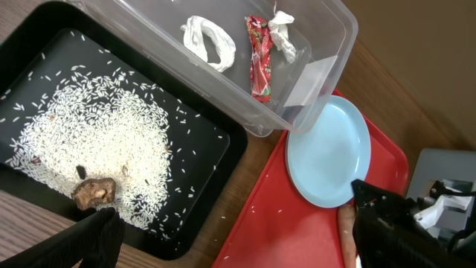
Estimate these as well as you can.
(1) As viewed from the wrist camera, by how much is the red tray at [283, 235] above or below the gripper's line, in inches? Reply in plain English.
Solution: In the gripper's frame, the red tray at [283, 235] sits relative to its pointing line, up or down, at 9.4 inches down.
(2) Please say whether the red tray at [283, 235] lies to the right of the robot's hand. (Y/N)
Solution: Y
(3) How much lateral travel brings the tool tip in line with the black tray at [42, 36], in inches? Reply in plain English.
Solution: The lateral offset of the black tray at [42, 36] from the gripper fingertips is 8.4 inches to the left.
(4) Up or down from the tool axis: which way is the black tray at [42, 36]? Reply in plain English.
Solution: In the gripper frame, pointing straight at the black tray at [42, 36] requires the gripper to move up.
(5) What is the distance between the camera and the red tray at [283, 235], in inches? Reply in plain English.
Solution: The range from the camera to the red tray at [283, 235] is 15.0 inches.
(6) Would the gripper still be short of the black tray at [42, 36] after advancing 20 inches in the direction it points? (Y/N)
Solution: N
